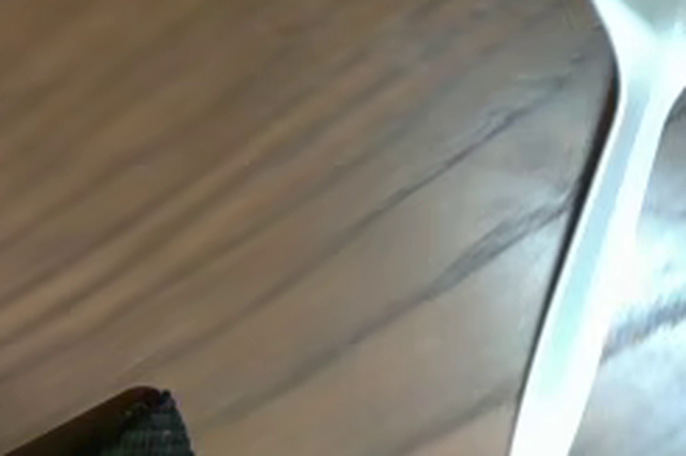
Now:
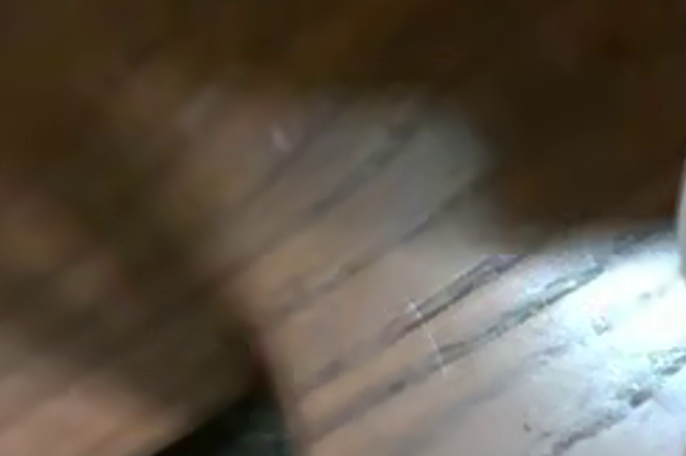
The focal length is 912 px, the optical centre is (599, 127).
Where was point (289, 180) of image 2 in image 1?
out of view
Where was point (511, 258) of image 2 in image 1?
out of view
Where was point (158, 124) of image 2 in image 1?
out of view
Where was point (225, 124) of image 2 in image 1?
out of view
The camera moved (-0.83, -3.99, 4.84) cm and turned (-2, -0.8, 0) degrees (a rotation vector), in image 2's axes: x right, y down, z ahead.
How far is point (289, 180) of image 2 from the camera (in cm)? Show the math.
In image 1: out of view, so can't triangulate
Depth by eye ≈ 8.1 cm
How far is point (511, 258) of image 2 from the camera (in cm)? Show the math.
In image 1: out of view, so can't triangulate
Depth by eye ≈ 8.5 cm
